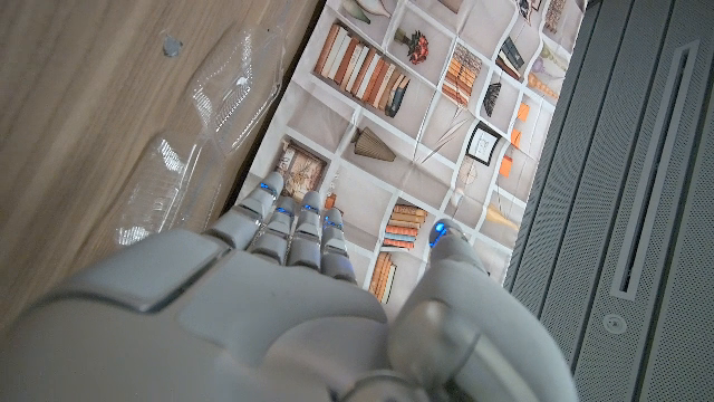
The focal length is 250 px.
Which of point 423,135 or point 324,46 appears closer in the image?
point 324,46

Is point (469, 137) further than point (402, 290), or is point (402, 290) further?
point (469, 137)

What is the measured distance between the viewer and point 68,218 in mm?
180

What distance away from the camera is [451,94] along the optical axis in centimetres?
76.5

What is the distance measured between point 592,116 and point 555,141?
0.20 metres

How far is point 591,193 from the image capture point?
130.6 centimetres

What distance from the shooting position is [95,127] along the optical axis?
17.0cm

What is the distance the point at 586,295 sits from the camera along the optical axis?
1.16 metres

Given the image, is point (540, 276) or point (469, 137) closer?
point (469, 137)

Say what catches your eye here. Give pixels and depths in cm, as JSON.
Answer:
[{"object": "clamshell", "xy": [212, 112], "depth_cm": 32.1}]

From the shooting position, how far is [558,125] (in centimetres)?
162.6

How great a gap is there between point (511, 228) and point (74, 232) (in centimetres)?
98.6

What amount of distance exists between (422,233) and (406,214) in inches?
2.89

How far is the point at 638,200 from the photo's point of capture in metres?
1.12

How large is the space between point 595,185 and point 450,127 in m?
1.13

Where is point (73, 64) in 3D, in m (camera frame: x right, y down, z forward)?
(-0.156, -0.074, 0.138)

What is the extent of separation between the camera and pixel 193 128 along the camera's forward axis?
299 millimetres

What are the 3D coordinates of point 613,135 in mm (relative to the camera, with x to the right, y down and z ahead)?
(1396, -353, 1324)
